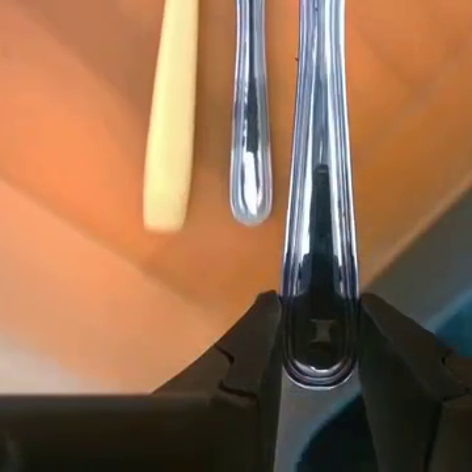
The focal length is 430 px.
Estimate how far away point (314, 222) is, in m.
0.11
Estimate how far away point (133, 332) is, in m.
0.23
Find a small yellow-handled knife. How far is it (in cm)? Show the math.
Position in the image: (171, 138)
Edges: (151, 114), (194, 117)
Span in pixels = √((194 − 151)² + (117 − 114)²) = 43 px
Real span ≈ 1.8 cm
Depth = focal length × real span ÷ span in pixels = 430 × 1.8 ÷ 43 = 18.0 cm
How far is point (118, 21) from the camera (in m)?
0.17
